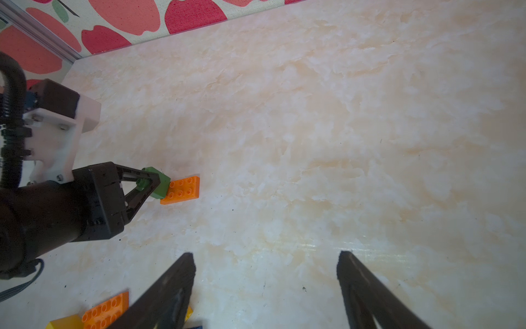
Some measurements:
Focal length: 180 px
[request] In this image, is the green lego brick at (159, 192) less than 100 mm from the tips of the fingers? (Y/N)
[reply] N
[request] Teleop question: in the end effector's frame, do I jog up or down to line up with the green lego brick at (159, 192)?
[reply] down
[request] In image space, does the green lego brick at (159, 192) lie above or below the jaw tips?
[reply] above
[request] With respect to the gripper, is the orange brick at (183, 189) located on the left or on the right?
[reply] left
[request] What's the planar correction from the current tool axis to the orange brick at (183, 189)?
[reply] left: 5.1 in and down: 3.2 in
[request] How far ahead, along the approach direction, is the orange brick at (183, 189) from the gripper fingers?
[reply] 6.9 in
